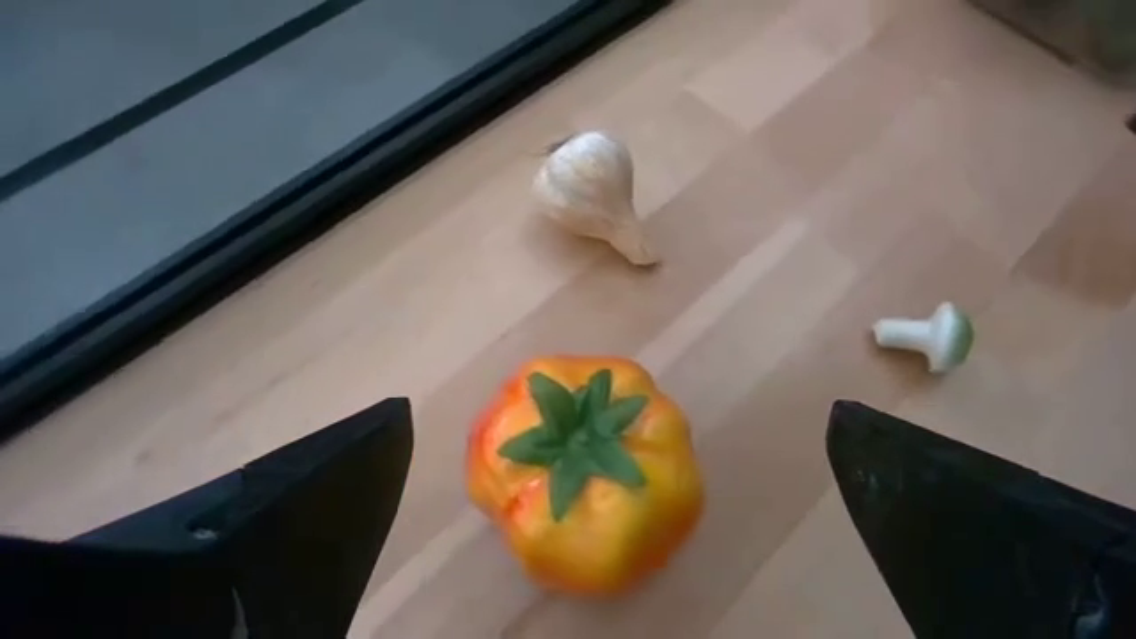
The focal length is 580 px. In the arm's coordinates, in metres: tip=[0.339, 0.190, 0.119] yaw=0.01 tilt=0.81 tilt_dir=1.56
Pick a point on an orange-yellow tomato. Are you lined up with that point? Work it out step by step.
Orange-yellow tomato: at (584, 469)
Spot straight below the gripper: (605, 490)
Gap right in the image ≈ -0.006 m
Gap up in the image ≈ 0.006 m
Image right, in the arm's axes = (cos(yaw), sin(yaw)) = (cos(0.01), sin(0.01)) = (1.000, 0.010)
Image up, in the arm's axes = (-sin(yaw), cos(yaw)) = (-0.010, 1.000)
Move = gap right · image right + gap up · image up = -0.006 · (1.000, 0.010) + 0.006 · (-0.010, 1.000) = (-0.006, 0.006) m
Goal = tip + move = (0.339, 0.190) + (-0.006, 0.006) = (0.333, 0.196) m
Distance to move = √((-0.006)² + 0.006²) = 0.008 m
Lined up (within 0.02 m)? 0.008 < 0.02, so yes
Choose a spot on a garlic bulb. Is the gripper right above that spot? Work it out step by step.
Garlic bulb: at (595, 183)
Spot straight below the gripper: (605, 490)
Gap right in the image ≈ 0.000 m
Gap up in the image ≈ 0.128 m
Image right, in the arm's axes = (cos(yaw), sin(yaw)) = (cos(0.01), sin(0.01)) = (1.000, 0.010)
Image up, in the arm's axes = (-sin(yaw), cos(yaw)) = (-0.010, 1.000)
Move = gap right · image right + gap up · image up = 0.000 · (1.000, 0.010) + 0.128 · (-0.010, 1.000) = (-0.001, 0.128) m
Goal = tip + move = (0.339, 0.190) + (-0.001, 0.128) = (0.338, 0.318) m
Distance to move = √((-0.001)² + 0.128²) = 0.128 m
Lined up (within 0.02 m)? 0.128 ≥ 0.02, so no
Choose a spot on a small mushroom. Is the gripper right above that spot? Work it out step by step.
Small mushroom: at (927, 332)
Spot straight below the gripper: (605, 490)
Gap right in the image ≈ 0.141 m
Gap up in the image ≈ 0.073 m
Image right, in the arm's axes = (cos(yaw), sin(yaw)) = (cos(0.01), sin(0.01)) = (1.000, 0.010)
Image up, in the arm's axes = (-sin(yaw), cos(yaw)) = (-0.010, 1.000)
Move = gap right · image right + gap up · image up = 0.141 · (1.000, 0.010) + 0.073 · (-0.010, 1.000) = (0.140, 0.074) m
Goal = tip + move = (0.339, 0.190) + (0.140, 0.074) = (0.479, 0.264) m
Distance to move = √(0.140² + 0.074²) = 0.158 m
Lined up (within 0.02 m)? 0.158 ≥ 0.02, so no
